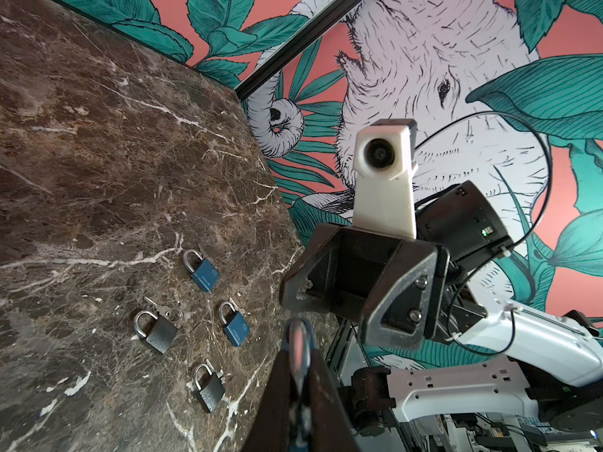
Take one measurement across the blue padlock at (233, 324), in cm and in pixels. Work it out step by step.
True size ≈ 6.5 cm
Edge pixels: (221, 303), (243, 341)
Apparent size = √((243 − 221)² + (341 − 303)²) = 44 px
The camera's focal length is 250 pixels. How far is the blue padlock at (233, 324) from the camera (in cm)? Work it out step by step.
Distance from the camera = focal length × true size / apparent size = 250 × 6.5 / 44 = 36.9 cm
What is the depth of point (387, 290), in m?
0.134
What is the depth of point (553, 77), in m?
0.532
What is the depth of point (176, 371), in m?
0.306
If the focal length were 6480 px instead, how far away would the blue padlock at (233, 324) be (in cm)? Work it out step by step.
Distance from the camera = focal length × true size / apparent size = 6480 × 6.5 / 44 = 957.3 cm
